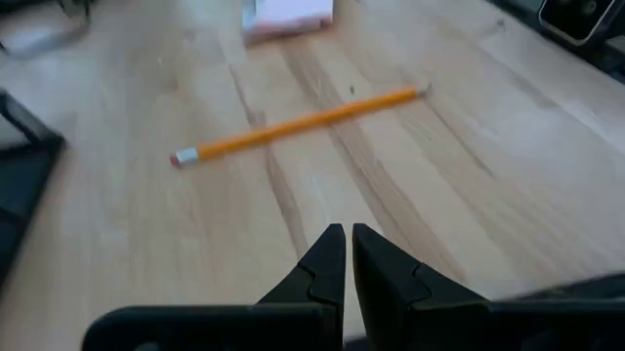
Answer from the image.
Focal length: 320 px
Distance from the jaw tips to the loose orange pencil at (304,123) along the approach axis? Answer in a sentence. The axial distance from the jaws to the loose orange pencil at (304,123) is 124 millimeters.
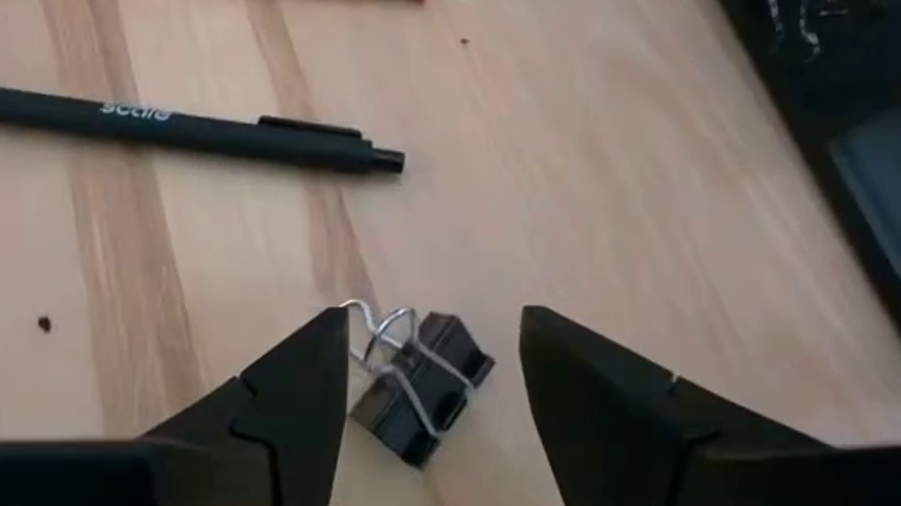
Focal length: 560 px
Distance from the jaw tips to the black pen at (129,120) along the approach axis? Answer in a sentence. The axial distance from the jaws to the black pen at (129,120) is 54 millimeters.
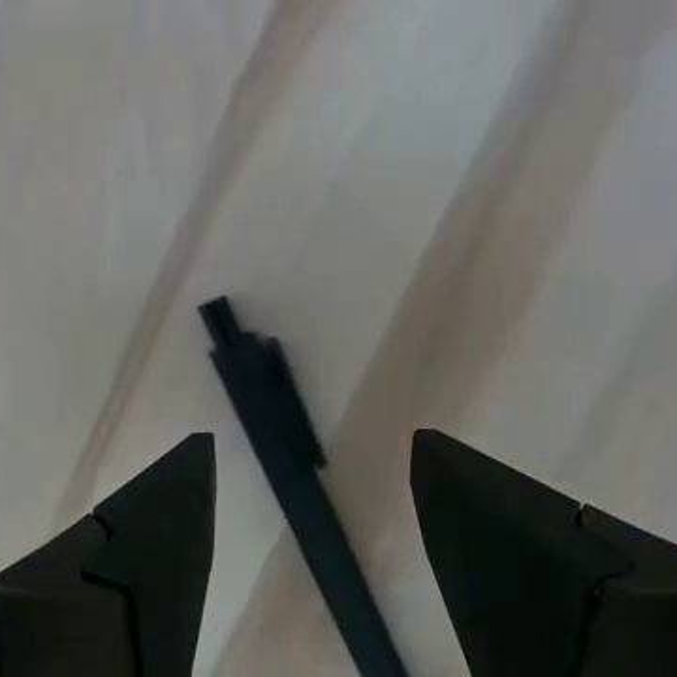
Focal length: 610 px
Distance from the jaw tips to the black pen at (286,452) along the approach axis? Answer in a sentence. The axial distance from the jaws to the black pen at (286,452) is 17 millimeters.
